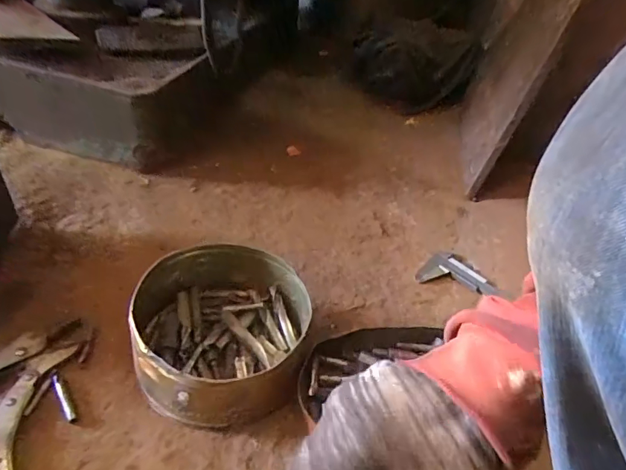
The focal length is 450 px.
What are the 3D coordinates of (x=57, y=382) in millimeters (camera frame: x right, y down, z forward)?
(-258, 149, 460)

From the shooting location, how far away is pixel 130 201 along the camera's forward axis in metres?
0.718

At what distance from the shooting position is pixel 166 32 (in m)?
0.821

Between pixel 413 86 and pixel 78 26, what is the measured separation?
75.5 cm

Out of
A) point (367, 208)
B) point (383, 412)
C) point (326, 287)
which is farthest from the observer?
point (367, 208)

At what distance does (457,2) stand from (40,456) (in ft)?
4.368

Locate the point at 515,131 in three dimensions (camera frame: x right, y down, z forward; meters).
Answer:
(0.352, -0.179, 0.792)

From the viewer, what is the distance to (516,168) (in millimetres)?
852

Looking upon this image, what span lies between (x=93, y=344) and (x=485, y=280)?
0.539 m

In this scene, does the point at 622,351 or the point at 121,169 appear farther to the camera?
the point at 121,169

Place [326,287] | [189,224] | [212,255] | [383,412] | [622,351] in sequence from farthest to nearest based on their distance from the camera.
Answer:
[189,224] → [326,287] → [212,255] → [383,412] → [622,351]

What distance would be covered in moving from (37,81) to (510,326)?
77.9 cm

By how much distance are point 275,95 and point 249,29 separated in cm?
22.2

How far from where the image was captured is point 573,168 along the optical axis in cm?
16.0

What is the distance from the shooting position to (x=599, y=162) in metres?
0.149

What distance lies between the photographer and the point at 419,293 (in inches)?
26.53

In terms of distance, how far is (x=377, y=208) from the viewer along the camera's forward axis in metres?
0.822

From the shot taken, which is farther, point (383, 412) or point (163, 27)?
point (163, 27)

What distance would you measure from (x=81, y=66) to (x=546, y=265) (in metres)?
0.787

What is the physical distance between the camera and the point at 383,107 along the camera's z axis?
121.2 centimetres

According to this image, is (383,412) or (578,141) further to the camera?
(383,412)

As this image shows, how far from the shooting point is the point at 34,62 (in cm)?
70.8

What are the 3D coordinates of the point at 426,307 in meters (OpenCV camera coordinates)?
(0.164, 0.105, 0.659)
